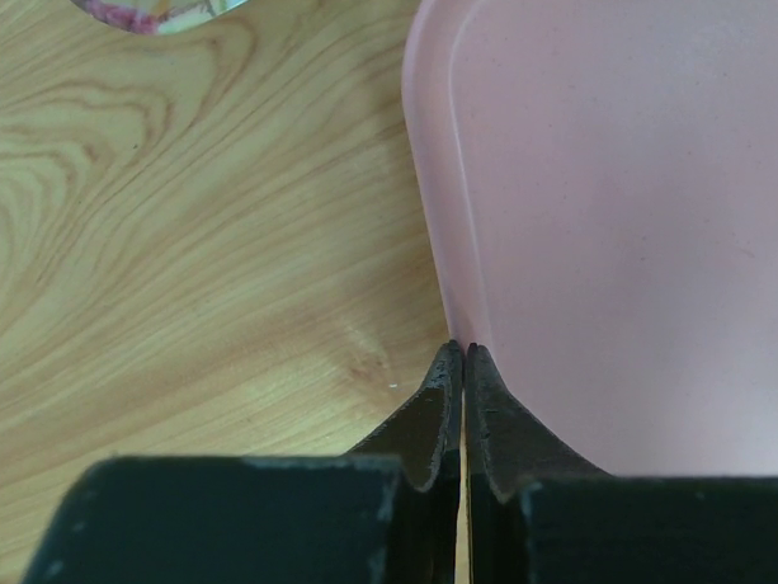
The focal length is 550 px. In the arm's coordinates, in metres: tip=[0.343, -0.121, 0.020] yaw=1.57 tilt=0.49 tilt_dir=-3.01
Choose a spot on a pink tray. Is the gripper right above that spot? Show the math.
Pink tray: pixel (705, 150)
Where the gripper would land: (467, 339)
Offset right in the picture: about 0.058 m
Offset up in the picture: about 0.055 m
Picture right, in the arm's axes = (cos(yaw), sin(yaw)) = (cos(1.57), sin(1.57)) = (0.001, 1.000)
Picture up, in the arm's axes = (-sin(yaw), cos(yaw)) = (-1.000, 0.001)
Move = offset right * picture right + offset up * picture up = 0.058 * (0.001, 1.000) + 0.055 * (-1.000, 0.001) = (-0.055, 0.058) m
New position = tip + move = (0.343, -0.121) + (-0.055, 0.058) = (0.288, -0.063) m
Length of the move = sqrt((-0.055)^2 + 0.058^2) = 0.080 m
Lined up (within 0.02 m)? 0.080 >= 0.02, so no
